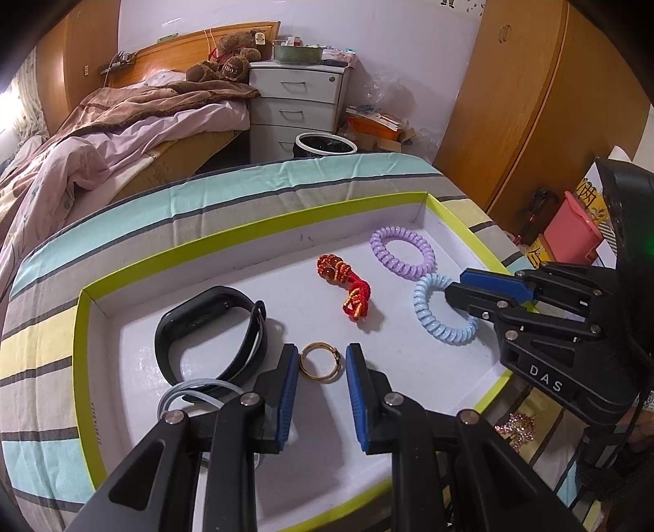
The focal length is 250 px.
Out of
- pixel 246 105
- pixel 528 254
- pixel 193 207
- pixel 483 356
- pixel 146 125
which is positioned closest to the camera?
pixel 483 356

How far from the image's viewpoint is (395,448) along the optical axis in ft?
0.200

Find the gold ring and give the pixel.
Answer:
[320, 362]

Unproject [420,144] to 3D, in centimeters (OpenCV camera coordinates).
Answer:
(59.0, -86.7, 128.2)

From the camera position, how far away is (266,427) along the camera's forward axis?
66 millimetres

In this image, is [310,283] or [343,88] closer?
[310,283]

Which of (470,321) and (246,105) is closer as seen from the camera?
(470,321)

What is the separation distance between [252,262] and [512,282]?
176 millimetres

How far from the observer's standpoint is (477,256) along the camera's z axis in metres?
0.176

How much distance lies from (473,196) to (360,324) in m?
0.955

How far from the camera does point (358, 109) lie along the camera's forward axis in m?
1.112

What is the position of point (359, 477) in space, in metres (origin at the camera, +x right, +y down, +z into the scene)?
(0.017, 0.094, 0.096)

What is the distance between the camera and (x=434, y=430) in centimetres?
6.5

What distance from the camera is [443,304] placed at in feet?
0.549

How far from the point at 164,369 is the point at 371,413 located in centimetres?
10.3

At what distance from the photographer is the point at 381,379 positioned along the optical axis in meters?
0.092

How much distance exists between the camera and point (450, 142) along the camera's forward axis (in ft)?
3.568

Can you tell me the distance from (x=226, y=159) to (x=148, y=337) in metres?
1.207
